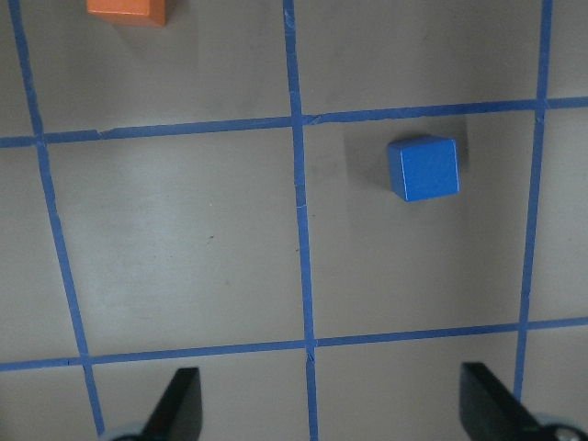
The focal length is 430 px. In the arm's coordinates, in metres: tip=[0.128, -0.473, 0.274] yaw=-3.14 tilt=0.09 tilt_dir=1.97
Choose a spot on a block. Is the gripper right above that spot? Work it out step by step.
Block: pixel (421, 163)
Spot straight below the gripper: (298, 225)
Gap right in the image ≈ 0.106 m
Gap up in the image ≈ 0.064 m
Image right, in the arm's axes = (cos(yaw), sin(yaw)) = (cos(-3.14), sin(-3.14)) = (-1.000, -0.002)
Image up, in the arm's axes = (-sin(yaw), cos(yaw)) = (0.002, -1.000)
Move = gap right × image right + gap up × image up = 0.106 × (-1.000, -0.002) + 0.064 × (0.002, -1.000) = (-0.106, -0.064) m
Target = tip + move = (0.128, -0.473) + (-0.106, -0.064) = (0.022, -0.537) m
Length of the move = √((-0.106)² + (-0.064)²) = 0.124 m
Lined up (within 0.02 m)? 0.124 ≥ 0.02, so no
